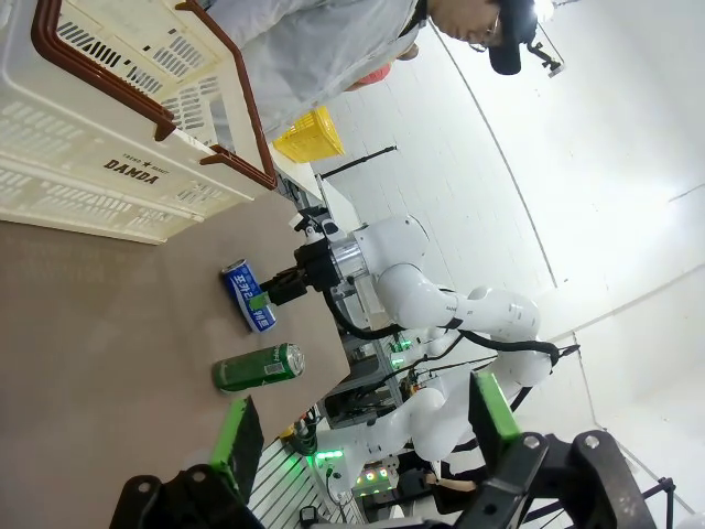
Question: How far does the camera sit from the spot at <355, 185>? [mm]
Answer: About 4796 mm

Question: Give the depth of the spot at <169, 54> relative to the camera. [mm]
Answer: About 474 mm

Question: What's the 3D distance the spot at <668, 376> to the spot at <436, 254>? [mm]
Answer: About 3261 mm

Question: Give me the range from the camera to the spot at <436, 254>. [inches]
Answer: About 177.9 in

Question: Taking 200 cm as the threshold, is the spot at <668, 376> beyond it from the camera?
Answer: Yes

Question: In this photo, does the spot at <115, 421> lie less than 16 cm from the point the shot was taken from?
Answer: No

